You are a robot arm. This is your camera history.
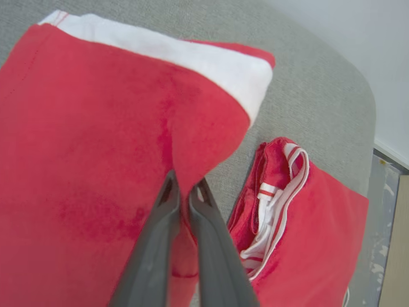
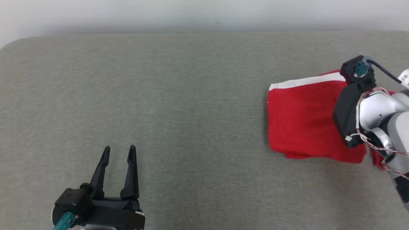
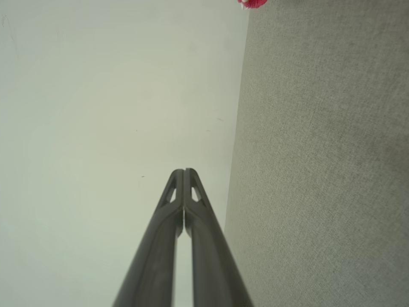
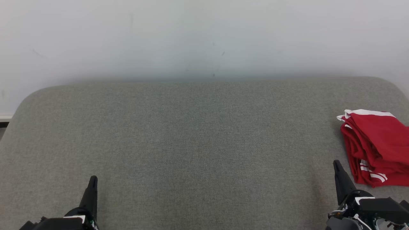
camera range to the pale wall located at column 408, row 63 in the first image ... 45.0 centimeters.
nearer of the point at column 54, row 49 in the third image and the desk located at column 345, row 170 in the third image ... The desk located at column 345, row 170 in the third image.
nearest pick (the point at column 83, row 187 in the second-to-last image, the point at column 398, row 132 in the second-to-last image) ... The point at column 398, row 132 in the second-to-last image.
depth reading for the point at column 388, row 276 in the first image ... 82.6 centimeters.
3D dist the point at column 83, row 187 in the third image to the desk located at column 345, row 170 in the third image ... 54.6 centimeters.
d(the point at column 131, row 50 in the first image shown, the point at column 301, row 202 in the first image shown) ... 21.4 centimeters.
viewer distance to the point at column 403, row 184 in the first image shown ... 86.4 centimeters.
